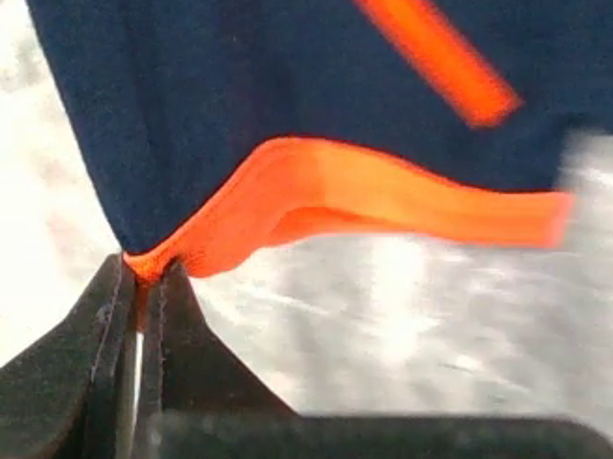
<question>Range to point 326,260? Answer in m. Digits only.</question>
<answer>0.268</answer>
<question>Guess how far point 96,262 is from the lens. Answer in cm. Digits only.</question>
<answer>29.4</answer>
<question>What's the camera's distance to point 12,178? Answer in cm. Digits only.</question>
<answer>28.7</answer>
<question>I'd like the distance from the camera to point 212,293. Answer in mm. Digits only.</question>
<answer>286</answer>
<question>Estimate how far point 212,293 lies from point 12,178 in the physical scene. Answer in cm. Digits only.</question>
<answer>8.5</answer>
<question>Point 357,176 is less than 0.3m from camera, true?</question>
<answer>Yes.</answer>
